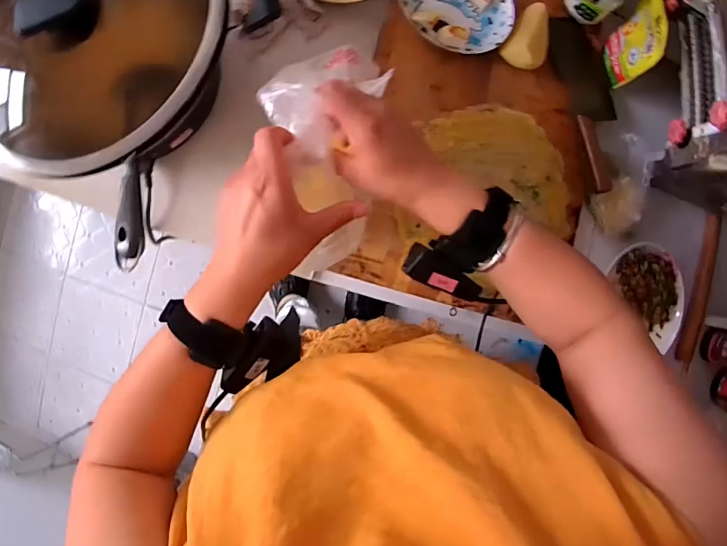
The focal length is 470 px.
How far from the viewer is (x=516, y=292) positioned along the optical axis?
0.40m

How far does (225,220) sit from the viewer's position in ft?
1.16

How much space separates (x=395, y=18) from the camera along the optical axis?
2.016 feet

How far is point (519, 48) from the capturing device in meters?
0.60

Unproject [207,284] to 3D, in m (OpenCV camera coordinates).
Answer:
(-0.118, 0.010, 0.346)

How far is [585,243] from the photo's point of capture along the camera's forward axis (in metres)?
0.70

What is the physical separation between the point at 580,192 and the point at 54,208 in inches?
59.63

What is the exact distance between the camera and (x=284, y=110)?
412 millimetres

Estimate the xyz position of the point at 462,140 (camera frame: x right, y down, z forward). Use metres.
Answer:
(0.143, -0.178, 0.631)

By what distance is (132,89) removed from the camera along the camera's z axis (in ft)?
1.44

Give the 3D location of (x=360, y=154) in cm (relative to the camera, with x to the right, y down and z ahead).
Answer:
(-0.1, -9.1, 35.9)

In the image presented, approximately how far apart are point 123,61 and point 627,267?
776mm

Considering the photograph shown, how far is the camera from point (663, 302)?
67.9cm

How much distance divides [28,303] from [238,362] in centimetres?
135.5

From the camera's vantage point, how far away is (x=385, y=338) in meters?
0.46
